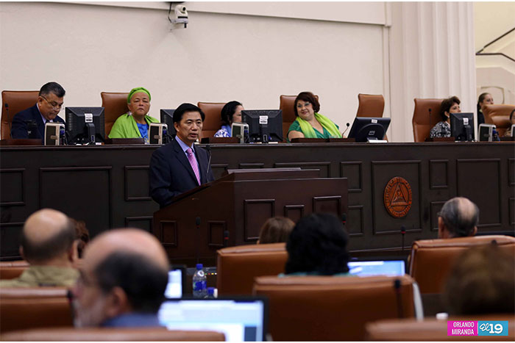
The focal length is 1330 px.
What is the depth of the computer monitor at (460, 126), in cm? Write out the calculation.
Edges: (462, 112), (462, 141)
Actual size ≈ 31.1 cm
Size in pixels = 141 - 112 = 29 px
Distance = focal length * actual size / size in pixels = 1330 * 31.1 / 29 = 1426.3 cm
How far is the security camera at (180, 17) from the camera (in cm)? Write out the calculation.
Edges: (176, 4), (176, 27)
Actual size ≈ 30.6 cm
Size in pixels = 27 - 4 = 23 px
Distance = focal length * actual size / size in pixels = 1330 * 30.6 / 23 = 1769.5 cm
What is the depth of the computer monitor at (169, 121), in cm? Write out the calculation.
Edges: (170, 108), (171, 137)
Actual size ≈ 27.8 cm
Size in pixels = sqrt((171 - 170)^2 + (137 - 108)^2) = 29 px
Distance = focal length * actual size / size in pixels = 1330 * 27.8 / 29 = 1275.0 cm
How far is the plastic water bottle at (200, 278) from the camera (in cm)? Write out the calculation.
Edges: (199, 263), (199, 297)
Actual size ≈ 16.1 cm
Size in pixels = 297 - 263 = 34 px
Distance = focal length * actual size / size in pixels = 1330 * 16.1 / 34 = 629.8 cm
